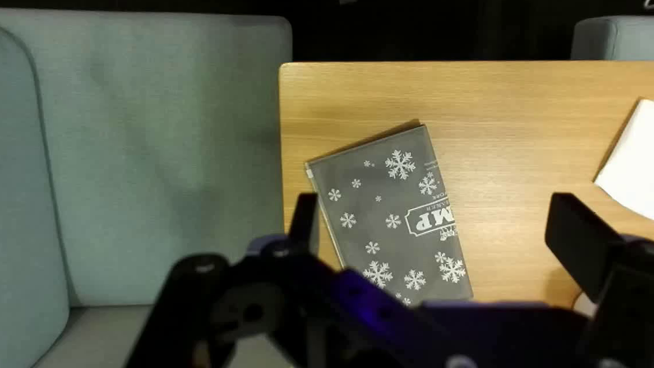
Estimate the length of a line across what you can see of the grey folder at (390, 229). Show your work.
Actual size ~ 17.6 cm
Edge pixels: (335, 247), (450, 210)
Apparent size = sqrt((450 - 335)**2 + (247 - 210)**2) = 121 px
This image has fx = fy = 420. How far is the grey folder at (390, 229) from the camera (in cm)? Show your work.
Distance from the camera = focal length * actual size / apparent size = 420 * 17.6 / 121 = 61.1 cm
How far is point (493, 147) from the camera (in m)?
0.62
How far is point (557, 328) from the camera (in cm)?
8.9
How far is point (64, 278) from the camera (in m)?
0.88
